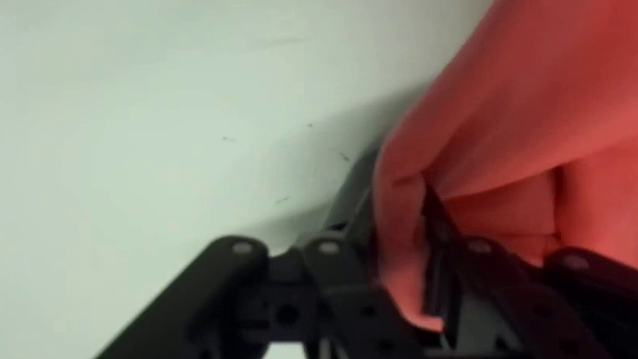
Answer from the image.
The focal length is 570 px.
The spot at x=311, y=197 vs the spot at x=46, y=182: is the first one nearer the camera?
Yes.
Which is at a greater distance from the camera, the spot at x=397, y=338 or the spot at x=350, y=42?
spot at x=350, y=42
Is the spot at x=208, y=158 nearer than 58 cm to the camera or not?
Yes.
How much is the distance from the spot at x=131, y=72 to the spot at x=46, y=182 in cm? Leave out the unit.
14.0
how far away is the spot at x=131, y=72 from the camera in this shot
(Unit: cm) Leave out the unit.
35.3
distance camera the spot at x=99, y=29
(Unit: cm) Leave out the unit.
34.1
